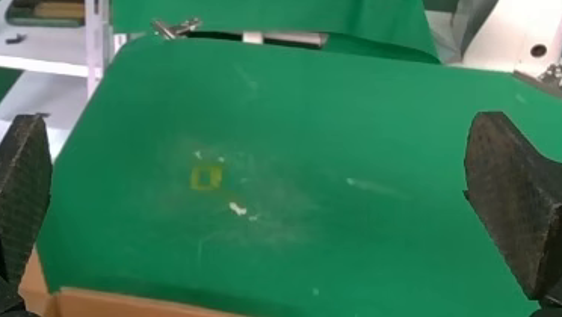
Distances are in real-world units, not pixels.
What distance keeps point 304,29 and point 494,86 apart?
730 mm

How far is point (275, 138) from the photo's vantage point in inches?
30.85

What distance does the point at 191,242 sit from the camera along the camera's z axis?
64.2 centimetres

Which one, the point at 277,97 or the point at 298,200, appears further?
the point at 277,97

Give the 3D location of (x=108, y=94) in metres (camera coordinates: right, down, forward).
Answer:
(-0.220, -0.082, 0.815)

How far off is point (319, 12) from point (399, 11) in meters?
0.185

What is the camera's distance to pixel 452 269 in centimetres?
65.4

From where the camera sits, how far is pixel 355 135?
0.803m

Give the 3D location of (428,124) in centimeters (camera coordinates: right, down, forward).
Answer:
(17.8, -4.4, 83.1)

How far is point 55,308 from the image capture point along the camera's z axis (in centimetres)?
51.1

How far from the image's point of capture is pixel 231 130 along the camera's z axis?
785 mm

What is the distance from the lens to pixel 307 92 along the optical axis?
0.862 meters

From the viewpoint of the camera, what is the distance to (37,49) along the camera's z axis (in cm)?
170.8

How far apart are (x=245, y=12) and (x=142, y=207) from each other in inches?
37.24

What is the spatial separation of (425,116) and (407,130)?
0.042m

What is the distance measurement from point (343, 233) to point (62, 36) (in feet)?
4.429

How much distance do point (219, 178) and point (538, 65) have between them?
64.40 inches

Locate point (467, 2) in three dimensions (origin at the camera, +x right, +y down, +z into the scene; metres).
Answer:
(0.626, -0.534, 2.256)

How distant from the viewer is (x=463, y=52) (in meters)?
2.233
